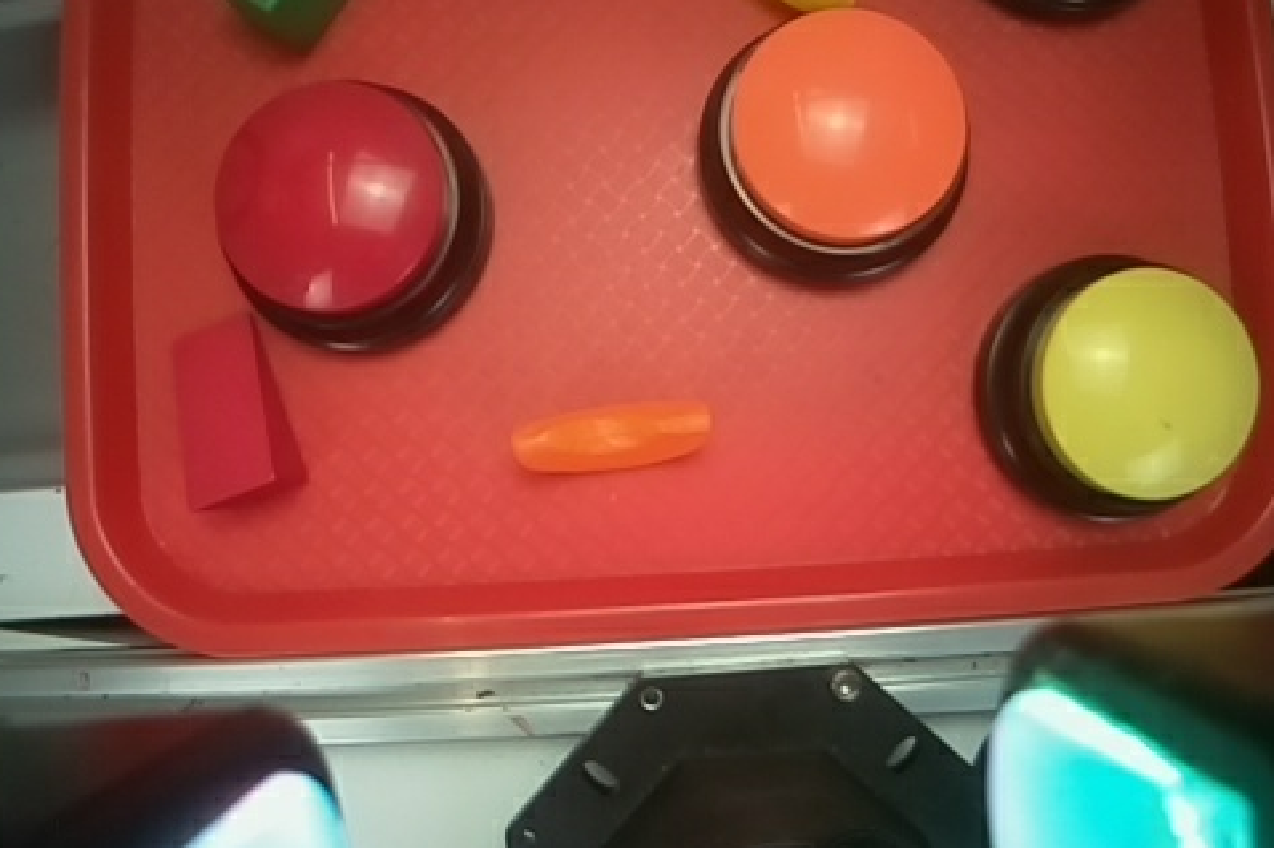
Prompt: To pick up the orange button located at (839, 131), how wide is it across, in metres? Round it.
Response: about 0.07 metres

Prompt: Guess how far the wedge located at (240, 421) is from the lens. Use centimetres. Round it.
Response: about 27 centimetres

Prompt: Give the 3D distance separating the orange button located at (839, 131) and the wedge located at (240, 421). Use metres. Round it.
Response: about 0.20 metres

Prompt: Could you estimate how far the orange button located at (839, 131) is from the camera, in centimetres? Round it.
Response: about 25 centimetres

